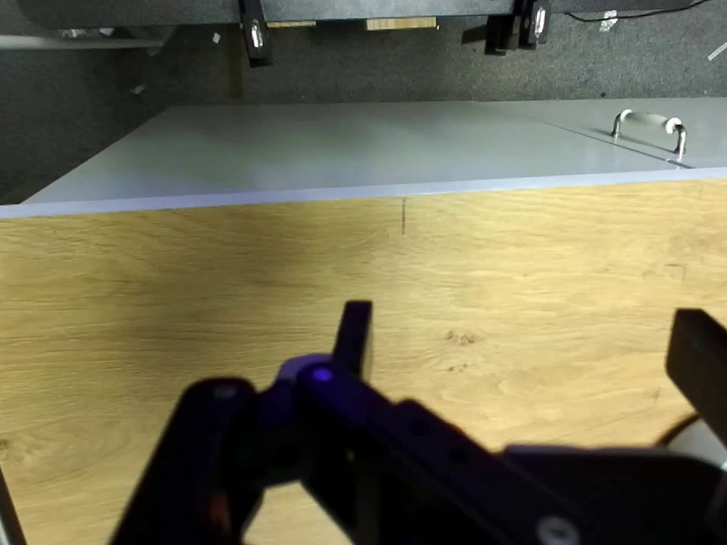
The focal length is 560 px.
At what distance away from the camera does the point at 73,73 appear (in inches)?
47.43

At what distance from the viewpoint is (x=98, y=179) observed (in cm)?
53.1

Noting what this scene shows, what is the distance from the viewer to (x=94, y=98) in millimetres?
1227

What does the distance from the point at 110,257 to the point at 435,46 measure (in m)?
1.11

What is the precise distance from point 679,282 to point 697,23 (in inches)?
50.10

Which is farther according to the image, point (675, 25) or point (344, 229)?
point (675, 25)

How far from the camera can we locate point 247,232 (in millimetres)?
379

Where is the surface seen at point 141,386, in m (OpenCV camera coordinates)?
(-0.157, 0.081, 0.409)

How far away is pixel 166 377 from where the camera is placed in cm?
40.9

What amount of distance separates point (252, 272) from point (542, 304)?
0.739 ft

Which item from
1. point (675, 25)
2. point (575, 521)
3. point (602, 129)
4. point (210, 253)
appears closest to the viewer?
point (575, 521)

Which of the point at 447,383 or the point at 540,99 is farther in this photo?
the point at 540,99

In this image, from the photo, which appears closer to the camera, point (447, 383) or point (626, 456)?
point (626, 456)

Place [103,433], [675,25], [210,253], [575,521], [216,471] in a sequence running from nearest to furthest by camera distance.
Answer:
[575,521] → [216,471] → [210,253] → [103,433] → [675,25]

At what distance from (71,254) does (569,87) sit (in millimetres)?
1323

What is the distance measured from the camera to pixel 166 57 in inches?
47.93

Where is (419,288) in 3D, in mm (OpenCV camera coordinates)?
(42, 12, 413)

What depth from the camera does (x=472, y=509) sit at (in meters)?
0.07

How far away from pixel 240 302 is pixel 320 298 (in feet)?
0.18

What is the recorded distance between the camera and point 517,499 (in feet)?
0.24

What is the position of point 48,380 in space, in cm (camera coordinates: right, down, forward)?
(-21.4, 7.4, 39.6)

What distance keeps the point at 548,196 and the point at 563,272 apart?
66 millimetres

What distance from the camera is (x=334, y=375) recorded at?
4.58 inches
